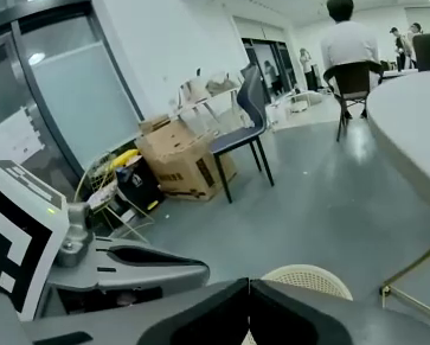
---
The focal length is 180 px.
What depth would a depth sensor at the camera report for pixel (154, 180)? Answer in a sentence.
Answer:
The estimated depth of pixel (154, 180) from the camera is 2.0 m.
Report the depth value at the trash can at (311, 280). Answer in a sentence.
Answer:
From where the picture was taken, the trash can at (311, 280) is about 0.4 m away.
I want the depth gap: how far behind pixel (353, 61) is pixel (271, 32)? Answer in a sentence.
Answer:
How much farther pixel (271, 32) is than pixel (353, 61) from the camera: 3.5 m.
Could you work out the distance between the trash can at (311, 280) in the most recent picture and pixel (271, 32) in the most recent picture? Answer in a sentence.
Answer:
The distance separating the trash can at (311, 280) in the most recent picture and pixel (271, 32) in the most recent picture is roughly 6.3 m.
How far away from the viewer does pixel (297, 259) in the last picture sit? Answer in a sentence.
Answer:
The camera's distance to pixel (297, 259) in the last picture comes out to 0.7 m.
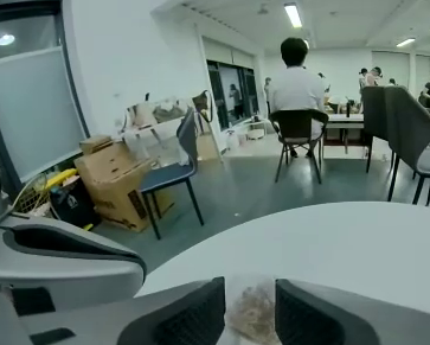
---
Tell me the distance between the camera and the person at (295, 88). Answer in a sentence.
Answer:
From where the picture was taken, the person at (295, 88) is about 1.2 m away.
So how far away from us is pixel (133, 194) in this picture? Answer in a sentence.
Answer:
Seen from the camera, pixel (133, 194) lies at a depth of 1.4 m.
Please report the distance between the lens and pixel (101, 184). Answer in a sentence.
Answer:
From the lens, pixel (101, 184) is about 1.4 m away.
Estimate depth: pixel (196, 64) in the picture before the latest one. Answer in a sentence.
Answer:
Pixel (196, 64) in the picture before the latest one is at a depth of 2.4 m.
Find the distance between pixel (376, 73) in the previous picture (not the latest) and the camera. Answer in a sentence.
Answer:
The scene depth at pixel (376, 73) in the previous picture (not the latest) is 1.0 m.
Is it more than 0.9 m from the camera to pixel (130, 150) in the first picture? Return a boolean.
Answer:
true
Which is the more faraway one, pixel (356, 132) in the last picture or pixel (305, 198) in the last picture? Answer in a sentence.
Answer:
Of pixel (356, 132) in the last picture and pixel (305, 198) in the last picture, the camera is farther from pixel (356, 132) in the last picture.
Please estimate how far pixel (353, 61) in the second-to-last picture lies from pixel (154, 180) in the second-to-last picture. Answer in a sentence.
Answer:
The distance of pixel (353, 61) in the second-to-last picture from pixel (154, 180) in the second-to-last picture is about 2.1 m.
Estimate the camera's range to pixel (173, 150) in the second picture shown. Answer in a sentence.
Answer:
The distance from the camera to pixel (173, 150) in the second picture shown is 2.6 m.
